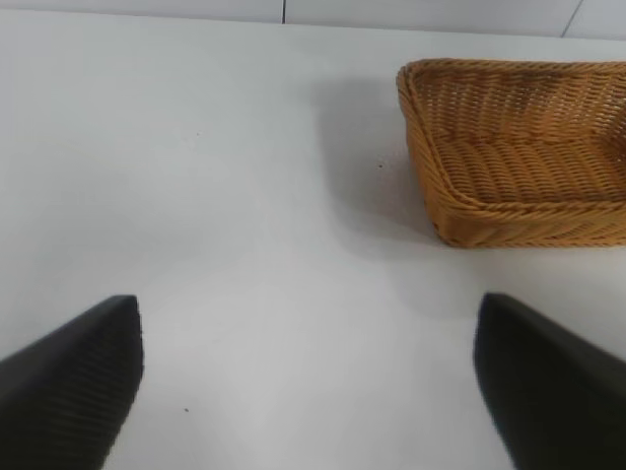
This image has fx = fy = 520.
> Distance from camera to point (134, 338): does it exceed 50 millimetres? Answer yes or no.
yes
> which is nearer, point (618, 173) or point (302, 251)
point (302, 251)
> I want the depth gap: how far behind point (268, 367) is point (449, 124) in mm? Number only.
152
> What's the camera depth reading for point (18, 311) in mm? Number only.
392
